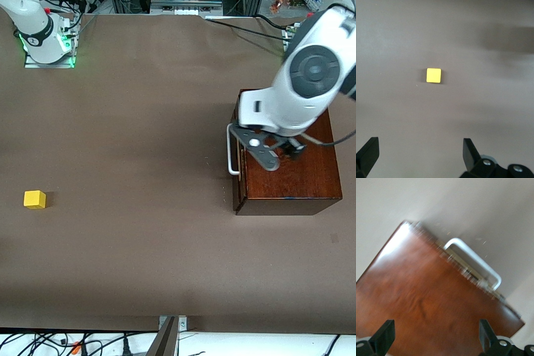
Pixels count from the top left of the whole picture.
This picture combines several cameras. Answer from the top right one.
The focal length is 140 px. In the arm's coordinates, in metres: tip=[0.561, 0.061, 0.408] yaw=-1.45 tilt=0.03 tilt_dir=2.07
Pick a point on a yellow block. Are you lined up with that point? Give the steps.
Yellow block: pixel (433, 75)
Spot straight below the gripper: (431, 91)
Gap right in the picture ≈ 0.012 m
Gap up in the picture ≈ 0.065 m
Picture right, in the arm's axes = (cos(yaw), sin(yaw)) = (cos(-1.45), sin(-1.45)) = (0.121, -0.993)
Picture up, in the arm's axes = (-sin(yaw), cos(yaw)) = (0.993, 0.121)
Move = gap right × picture right + gap up × picture up = 0.012 × (0.121, -0.993) + 0.065 × (0.993, 0.121) = (0.066, -0.004) m
New position = tip + move = (0.561, 0.061) + (0.066, -0.004) = (0.627, 0.057) m
Distance to move = √(0.066² + (-0.004)²) = 0.066 m
Lined up (within 0.02 m)? 0.066 ≥ 0.02, so no
